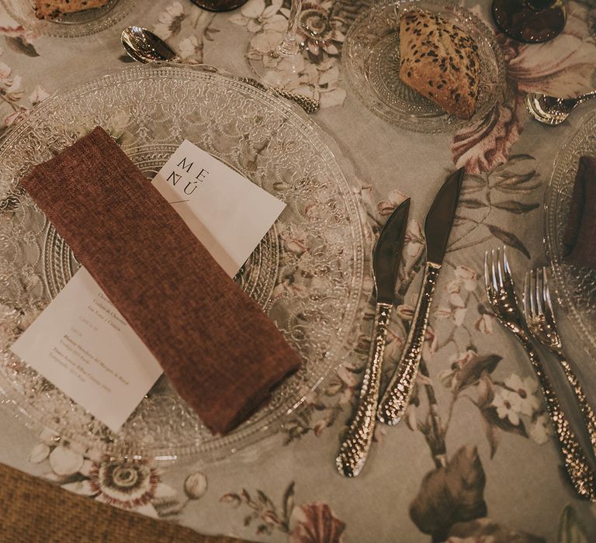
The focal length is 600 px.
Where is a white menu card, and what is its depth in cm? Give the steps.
Location: (97, 323)
Edge pixels: (60, 389), (239, 174)
Span in pixels = √((239 − 60)² + (389 − 174)²) = 280 px
Physical span ≈ 21.8 cm
Distance = focal length × physical span / span in pixels = 600 × 21.8 / 280 = 46.7 cm
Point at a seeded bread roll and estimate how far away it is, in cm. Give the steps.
Location: (439, 61)
Edge pixels: (408, 11), (472, 115)
Span in pixels = √((472 − 408)² + (115 − 11)²) = 122 px
Physical span ≈ 10.3 cm
Distance = focal length × physical span / span in pixels = 600 × 10.3 / 122 = 50.7 cm
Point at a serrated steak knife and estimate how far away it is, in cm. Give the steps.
Location: (377, 345)
Edge pixels: (351, 475), (407, 198)
Span in pixels = √((407 − 351)² + (475 − 198)²) = 283 px
Physical span ≈ 22.5 cm
Distance = focal length × physical span / span in pixels = 600 × 22.5 / 283 = 47.7 cm
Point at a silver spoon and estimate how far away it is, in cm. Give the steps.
Location: (165, 53)
Edge pixels: (120, 36), (319, 105)
Span in pixels = √((319 − 120)² + (105 − 36)²) = 211 px
Physical span ≈ 18.8 cm
Distance = focal length × physical span / span in pixels = 600 × 18.8 / 211 = 53.5 cm
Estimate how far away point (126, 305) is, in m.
0.436
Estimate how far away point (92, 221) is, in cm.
45.0
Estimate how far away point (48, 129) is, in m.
0.499
